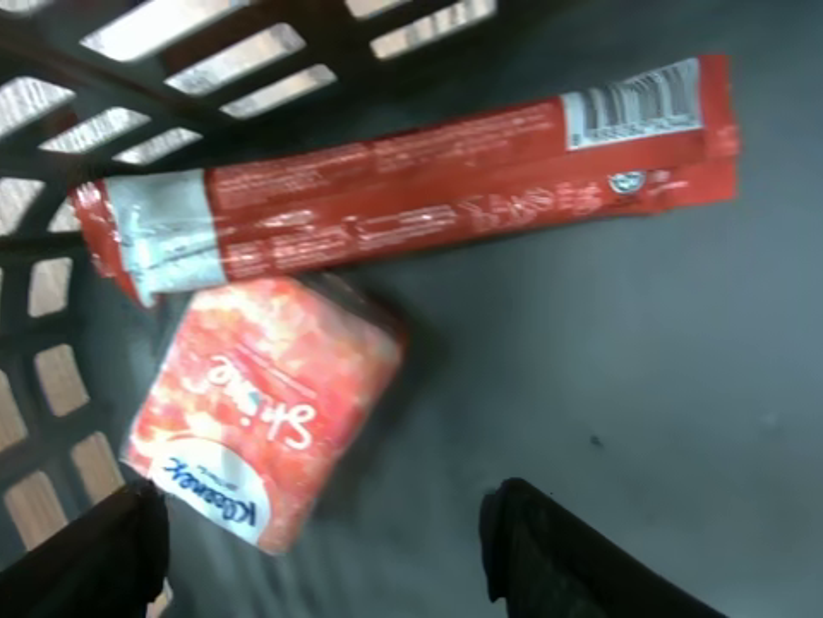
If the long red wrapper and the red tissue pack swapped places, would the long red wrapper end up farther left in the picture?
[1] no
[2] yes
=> [2]
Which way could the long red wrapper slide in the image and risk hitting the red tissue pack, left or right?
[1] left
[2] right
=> [1]
